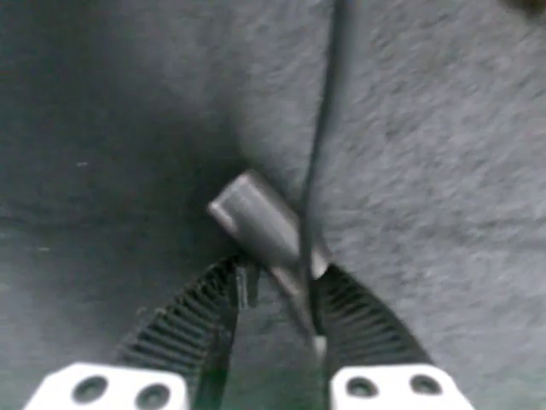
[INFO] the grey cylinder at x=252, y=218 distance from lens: 11.3 cm.
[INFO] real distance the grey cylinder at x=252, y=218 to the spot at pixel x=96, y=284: 6.1 cm.
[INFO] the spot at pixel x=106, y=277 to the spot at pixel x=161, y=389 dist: 6.6 cm.
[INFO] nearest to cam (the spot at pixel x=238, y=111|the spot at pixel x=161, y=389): The spot at pixel x=161, y=389.
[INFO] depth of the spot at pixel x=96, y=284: 13.1 cm.
